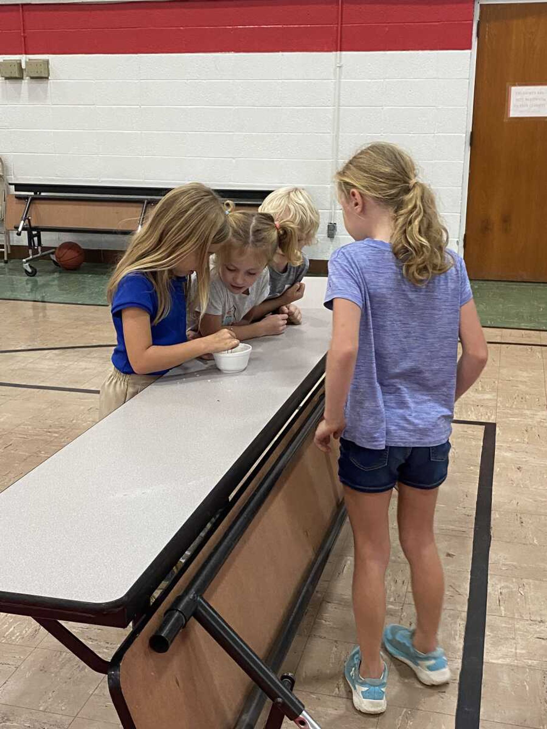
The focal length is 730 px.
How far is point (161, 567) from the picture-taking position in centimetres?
113

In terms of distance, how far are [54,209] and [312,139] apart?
2.37 meters

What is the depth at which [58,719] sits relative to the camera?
1683mm

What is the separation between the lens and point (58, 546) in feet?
3.75

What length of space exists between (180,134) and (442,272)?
17.9ft

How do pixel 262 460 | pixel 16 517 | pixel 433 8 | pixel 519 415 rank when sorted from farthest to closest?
pixel 433 8 → pixel 519 415 → pixel 262 460 → pixel 16 517

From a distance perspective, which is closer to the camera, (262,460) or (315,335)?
(262,460)

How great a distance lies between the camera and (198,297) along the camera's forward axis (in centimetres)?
201

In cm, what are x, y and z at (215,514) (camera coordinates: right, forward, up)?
(-12, 147, -30)

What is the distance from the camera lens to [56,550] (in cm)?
113

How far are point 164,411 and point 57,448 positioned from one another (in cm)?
155

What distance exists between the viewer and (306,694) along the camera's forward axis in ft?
5.76

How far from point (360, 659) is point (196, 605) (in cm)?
64

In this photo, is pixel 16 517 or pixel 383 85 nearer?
pixel 16 517

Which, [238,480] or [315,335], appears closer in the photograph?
[238,480]

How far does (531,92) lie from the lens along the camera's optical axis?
233 inches

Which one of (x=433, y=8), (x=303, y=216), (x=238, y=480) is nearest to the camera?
(x=238, y=480)

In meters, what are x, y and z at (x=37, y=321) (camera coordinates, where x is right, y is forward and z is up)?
(-1.66, 5.15, 0.30)

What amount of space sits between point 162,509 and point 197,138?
5.70 m

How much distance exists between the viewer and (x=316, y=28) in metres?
5.93

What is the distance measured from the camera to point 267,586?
1769 mm

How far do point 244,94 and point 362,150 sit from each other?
503 centimetres

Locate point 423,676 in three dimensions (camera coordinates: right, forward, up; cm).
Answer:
(37, 179, -76)
